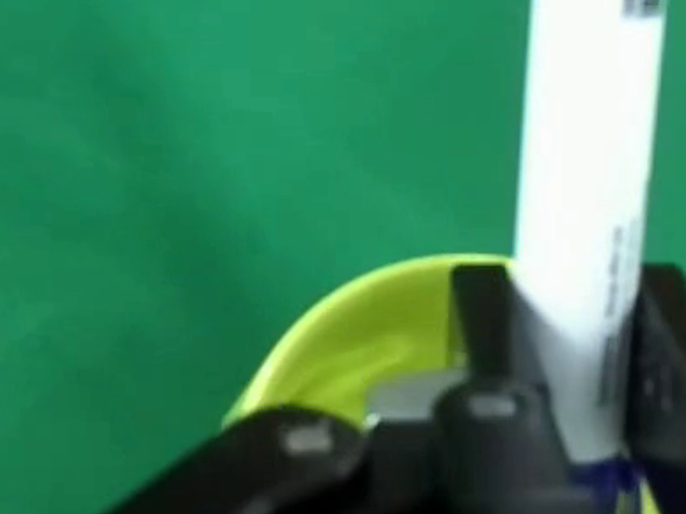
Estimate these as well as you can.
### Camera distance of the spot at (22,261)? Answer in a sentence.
The spot at (22,261) is at a depth of 28.1 centimeters.

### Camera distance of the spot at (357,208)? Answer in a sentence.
The spot at (357,208) is at a depth of 31.3 centimeters.

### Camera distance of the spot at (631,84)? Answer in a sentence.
The spot at (631,84) is at a depth of 14.8 centimeters.

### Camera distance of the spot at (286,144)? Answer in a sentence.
The spot at (286,144) is at a depth of 31.5 centimeters.

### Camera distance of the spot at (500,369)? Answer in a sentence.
The spot at (500,369) is at a depth of 14.0 centimeters.

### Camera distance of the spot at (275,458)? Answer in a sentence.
The spot at (275,458) is at a depth of 11.8 centimeters.

